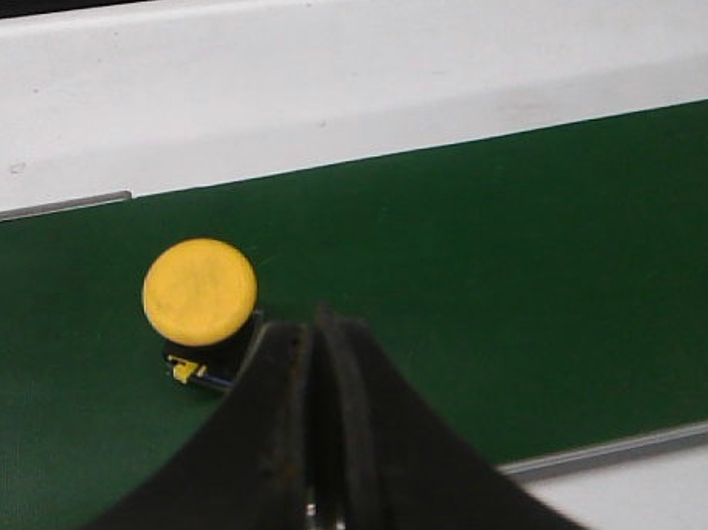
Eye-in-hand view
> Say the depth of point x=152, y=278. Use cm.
27.7 centimetres
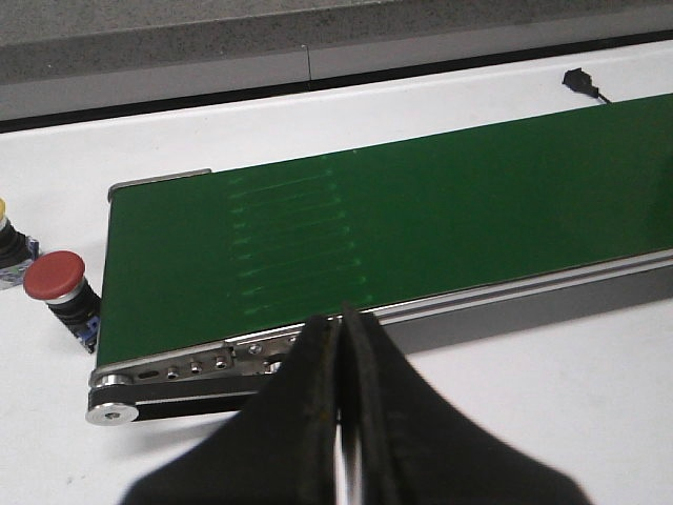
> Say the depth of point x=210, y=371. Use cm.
31.6 centimetres
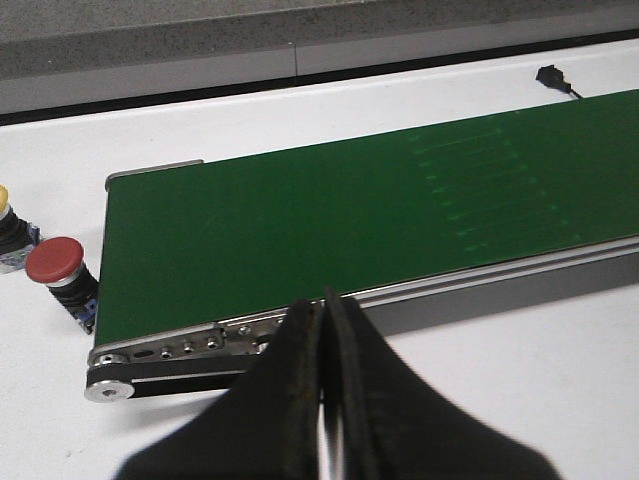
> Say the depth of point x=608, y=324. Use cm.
37.6 centimetres
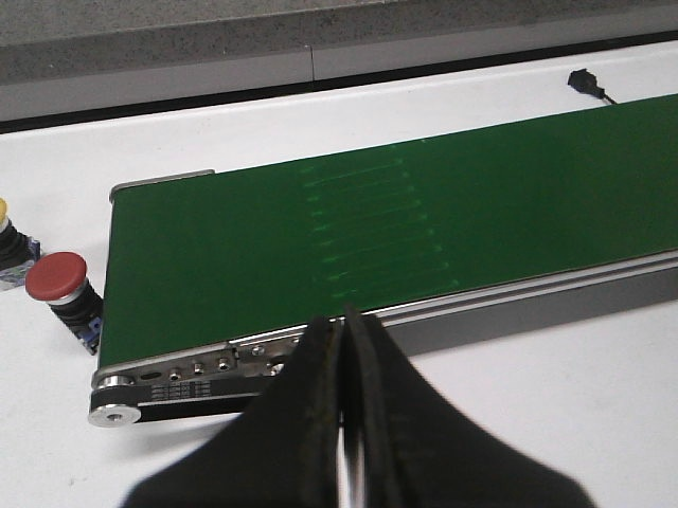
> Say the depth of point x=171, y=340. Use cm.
31.3 centimetres
